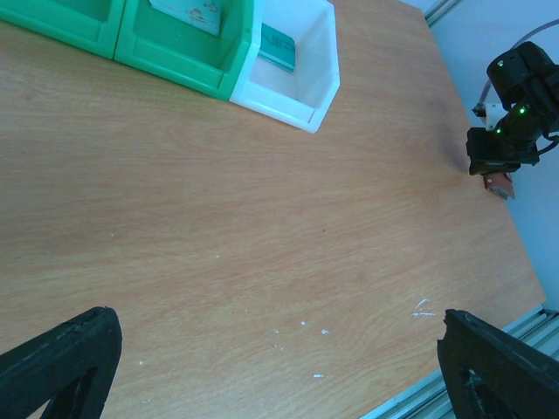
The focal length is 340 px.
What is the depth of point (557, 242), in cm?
67.0
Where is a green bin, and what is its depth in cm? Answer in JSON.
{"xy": [208, 69], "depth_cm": 36.9}
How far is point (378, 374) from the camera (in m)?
0.39
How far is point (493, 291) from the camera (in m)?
0.57
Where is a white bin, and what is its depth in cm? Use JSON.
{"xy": [300, 105], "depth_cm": 42.1}
